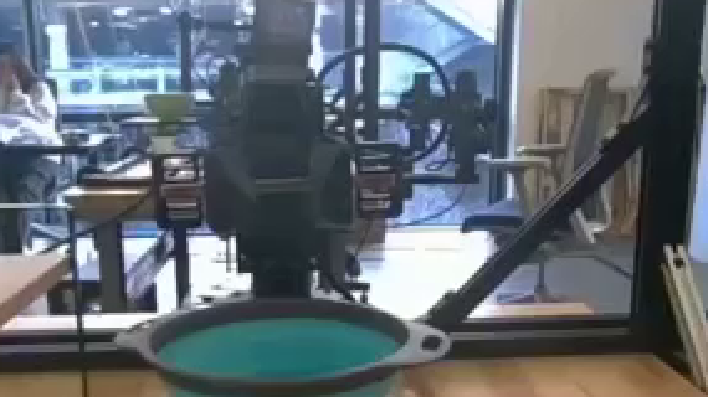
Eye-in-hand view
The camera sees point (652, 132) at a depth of 0.75 m.
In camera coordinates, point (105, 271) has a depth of 2.07 m.
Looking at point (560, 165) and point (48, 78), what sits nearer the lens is point (560, 165).
